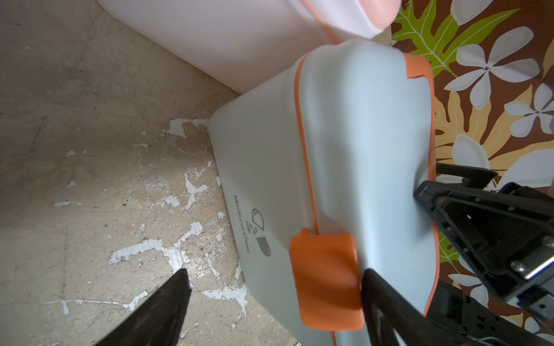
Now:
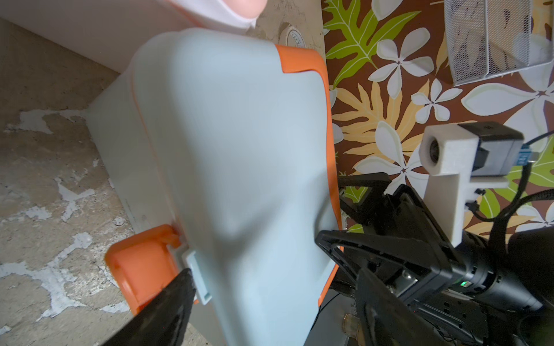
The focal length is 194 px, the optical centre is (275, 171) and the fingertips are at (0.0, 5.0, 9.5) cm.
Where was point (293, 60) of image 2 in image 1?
[413, 66]
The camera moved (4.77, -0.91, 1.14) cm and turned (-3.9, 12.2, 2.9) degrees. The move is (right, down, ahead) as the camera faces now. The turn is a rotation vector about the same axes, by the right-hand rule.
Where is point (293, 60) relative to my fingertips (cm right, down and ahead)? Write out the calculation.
In image 1: (413, 66)
Lens distortion: small
Corrected for the turn = (413, 66) rotated by (3.9, -12.2, -2.9) degrees = (357, 56)
Parallax in x = 357 − 293 = 64 px
Pixels from centre = 357 − 275 = 82 px
Depth = (focal length × move right − pixels from centre × move ahead) ÷ parallax = (194 × 4.77 − 82 × 1.14) ÷ 64 = (925.38 − 93.48) ÷ 64 = 831.9 ÷ 64 = 13.0 cm
Right of the camera ≈ 1.2 cm
Down from the camera ≈ -6.9 cm
Offset = (right, down, depth) − fingertips = (1.2, -6.9, 13.0) − (0.0, 5.0, 9.5) = (1.2, -11.9, 3.5) cm
Is that point where the fingertips would close? no
